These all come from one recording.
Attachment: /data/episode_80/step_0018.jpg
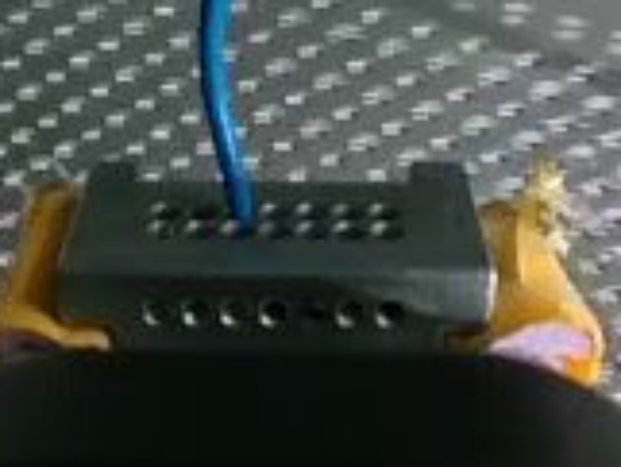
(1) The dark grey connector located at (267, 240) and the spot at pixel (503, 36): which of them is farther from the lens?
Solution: the spot at pixel (503, 36)
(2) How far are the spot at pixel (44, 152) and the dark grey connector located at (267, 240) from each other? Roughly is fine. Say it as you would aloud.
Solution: thirty-eight centimetres
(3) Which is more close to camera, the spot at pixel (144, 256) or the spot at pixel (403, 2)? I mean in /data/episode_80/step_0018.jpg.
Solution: the spot at pixel (144, 256)
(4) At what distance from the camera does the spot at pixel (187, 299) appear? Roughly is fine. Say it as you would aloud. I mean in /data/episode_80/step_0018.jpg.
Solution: eleven centimetres
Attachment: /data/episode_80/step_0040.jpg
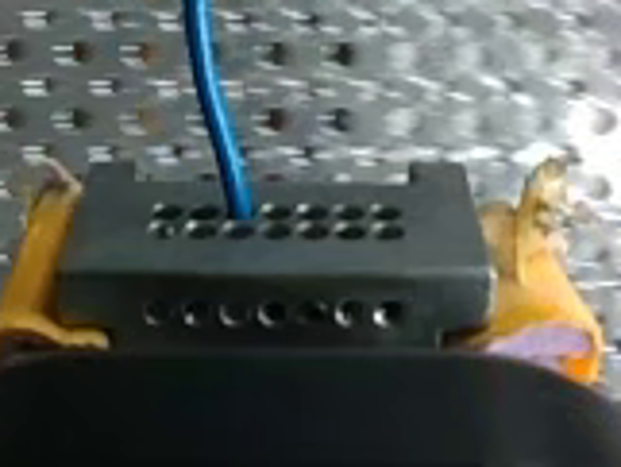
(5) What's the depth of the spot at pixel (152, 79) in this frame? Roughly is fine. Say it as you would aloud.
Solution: thirty-four centimetres
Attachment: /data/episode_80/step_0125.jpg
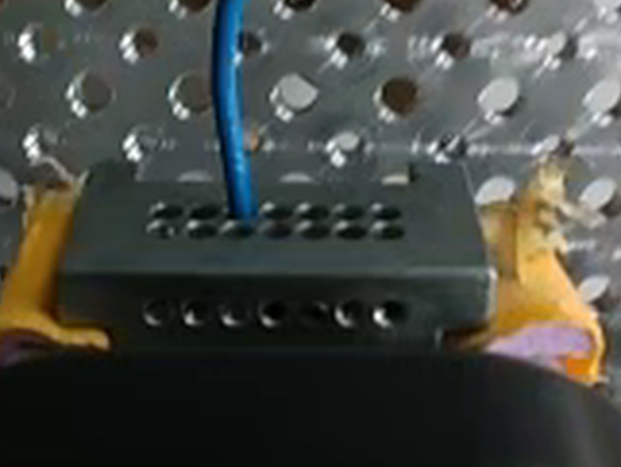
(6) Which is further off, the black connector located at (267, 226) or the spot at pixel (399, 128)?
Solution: the spot at pixel (399, 128)
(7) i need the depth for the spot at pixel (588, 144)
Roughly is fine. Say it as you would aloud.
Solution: twenty-two centimetres
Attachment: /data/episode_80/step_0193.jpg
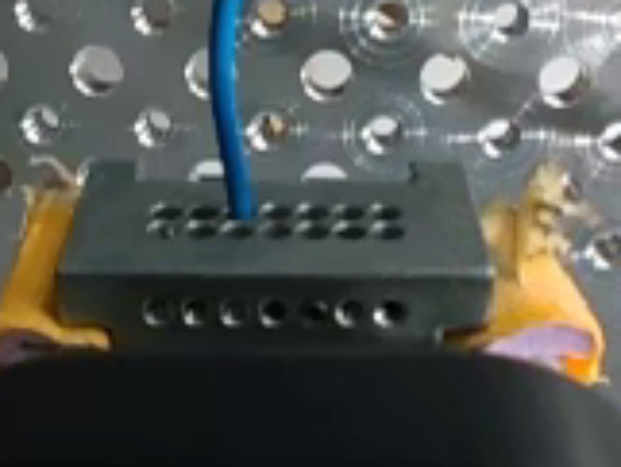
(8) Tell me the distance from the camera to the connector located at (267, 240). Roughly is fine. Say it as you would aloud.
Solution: eleven centimetres
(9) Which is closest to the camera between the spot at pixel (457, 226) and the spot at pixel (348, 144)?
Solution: the spot at pixel (457, 226)
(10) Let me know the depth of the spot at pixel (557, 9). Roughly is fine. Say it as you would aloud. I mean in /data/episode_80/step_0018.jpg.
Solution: forty-two centimetres
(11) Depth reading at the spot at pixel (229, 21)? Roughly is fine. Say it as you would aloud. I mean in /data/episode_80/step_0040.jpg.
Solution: thirty-four centimetres
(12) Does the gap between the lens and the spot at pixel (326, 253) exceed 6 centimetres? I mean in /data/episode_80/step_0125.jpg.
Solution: yes
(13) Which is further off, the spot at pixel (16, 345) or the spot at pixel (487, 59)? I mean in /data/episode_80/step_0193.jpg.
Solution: the spot at pixel (487, 59)
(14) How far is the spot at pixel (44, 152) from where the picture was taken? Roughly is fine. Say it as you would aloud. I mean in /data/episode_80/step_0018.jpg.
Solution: forty-eight centimetres
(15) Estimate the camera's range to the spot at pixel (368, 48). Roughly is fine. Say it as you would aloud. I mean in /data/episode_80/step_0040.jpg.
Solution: thirty-four centimetres
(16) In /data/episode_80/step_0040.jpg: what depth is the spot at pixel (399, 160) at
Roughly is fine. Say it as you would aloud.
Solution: thirty-five centimetres
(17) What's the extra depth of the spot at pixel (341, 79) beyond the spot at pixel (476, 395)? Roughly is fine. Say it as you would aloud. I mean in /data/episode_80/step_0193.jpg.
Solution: eleven centimetres
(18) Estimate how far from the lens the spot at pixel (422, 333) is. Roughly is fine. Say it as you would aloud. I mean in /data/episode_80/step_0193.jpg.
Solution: eleven centimetres
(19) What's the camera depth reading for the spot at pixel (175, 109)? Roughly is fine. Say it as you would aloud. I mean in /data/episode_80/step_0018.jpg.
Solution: forty-six centimetres
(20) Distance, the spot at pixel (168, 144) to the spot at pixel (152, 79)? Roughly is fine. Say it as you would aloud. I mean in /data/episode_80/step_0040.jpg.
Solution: two centimetres
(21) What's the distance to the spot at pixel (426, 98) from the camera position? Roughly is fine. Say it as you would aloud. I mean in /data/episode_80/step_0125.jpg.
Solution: twenty-two centimetres
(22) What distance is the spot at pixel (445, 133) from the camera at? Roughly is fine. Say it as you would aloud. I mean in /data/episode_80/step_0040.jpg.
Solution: thirty-five centimetres
